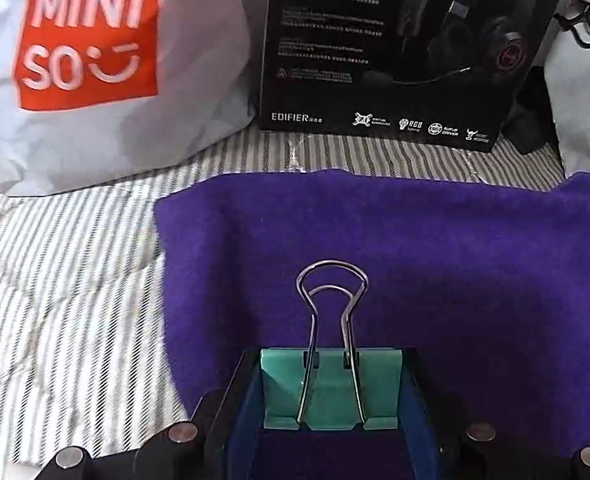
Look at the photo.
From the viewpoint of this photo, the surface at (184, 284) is 17.1cm away.
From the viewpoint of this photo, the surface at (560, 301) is 21.2cm away.
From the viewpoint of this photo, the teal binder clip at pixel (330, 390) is 10.6cm away.
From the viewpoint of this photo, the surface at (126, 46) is 16.1cm away.
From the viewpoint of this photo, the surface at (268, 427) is 10.8cm away.
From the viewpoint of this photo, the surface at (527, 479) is 5.2cm away.
